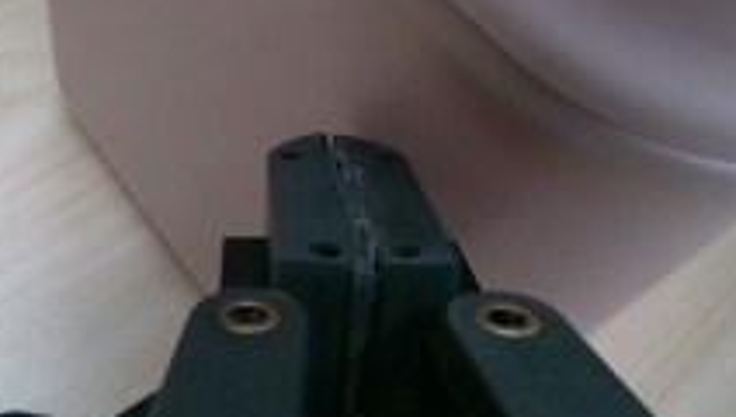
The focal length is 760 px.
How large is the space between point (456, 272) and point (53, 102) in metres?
0.169

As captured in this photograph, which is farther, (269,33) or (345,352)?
(269,33)

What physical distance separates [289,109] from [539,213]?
4.3 centimetres

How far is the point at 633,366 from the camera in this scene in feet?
0.698

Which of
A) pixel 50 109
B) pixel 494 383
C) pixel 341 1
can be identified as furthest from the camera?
pixel 50 109

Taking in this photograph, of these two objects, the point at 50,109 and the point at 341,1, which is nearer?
the point at 341,1

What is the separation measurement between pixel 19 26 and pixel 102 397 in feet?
0.408

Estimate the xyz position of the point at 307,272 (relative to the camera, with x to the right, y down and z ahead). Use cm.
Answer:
(-0.7, 0.7, 8.0)

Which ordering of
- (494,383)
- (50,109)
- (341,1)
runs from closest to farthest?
1. (494,383)
2. (341,1)
3. (50,109)

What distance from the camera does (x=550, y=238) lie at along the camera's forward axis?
93 mm

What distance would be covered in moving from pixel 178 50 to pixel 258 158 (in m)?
0.028

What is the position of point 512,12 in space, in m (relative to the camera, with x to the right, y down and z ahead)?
(0.014, -0.019, 0.073)

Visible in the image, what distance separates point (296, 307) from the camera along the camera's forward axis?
74 millimetres

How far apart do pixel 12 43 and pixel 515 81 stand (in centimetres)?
19.1

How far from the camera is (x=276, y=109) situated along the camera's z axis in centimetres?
11.9

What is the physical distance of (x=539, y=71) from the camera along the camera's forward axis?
2.95 inches

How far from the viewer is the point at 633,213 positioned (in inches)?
3.37

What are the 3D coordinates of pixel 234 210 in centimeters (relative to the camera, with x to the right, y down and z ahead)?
(-2.9, 0.0, 16.1)

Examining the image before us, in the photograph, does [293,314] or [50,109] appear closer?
[293,314]

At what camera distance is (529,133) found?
0.268 ft

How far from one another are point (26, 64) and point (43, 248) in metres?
0.065

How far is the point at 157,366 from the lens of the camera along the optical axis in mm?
178

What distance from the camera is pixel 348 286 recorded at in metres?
0.081
